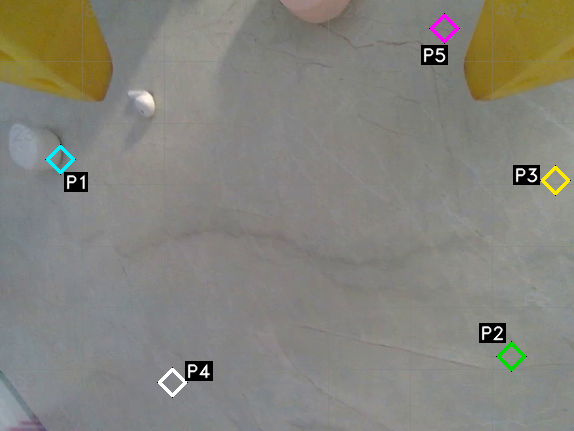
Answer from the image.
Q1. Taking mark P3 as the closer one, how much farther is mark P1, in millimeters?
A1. By about 199 millimetres.

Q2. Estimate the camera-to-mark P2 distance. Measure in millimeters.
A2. Roughly 163 millimetres.

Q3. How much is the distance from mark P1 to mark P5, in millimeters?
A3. Around 356 millimetres.

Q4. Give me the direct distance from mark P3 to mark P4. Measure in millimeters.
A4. 296 millimetres or so.

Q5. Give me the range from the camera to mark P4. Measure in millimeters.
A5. Approximately 289 millimetres.

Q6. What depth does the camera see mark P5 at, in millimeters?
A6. Its depth is about 167 millimetres.

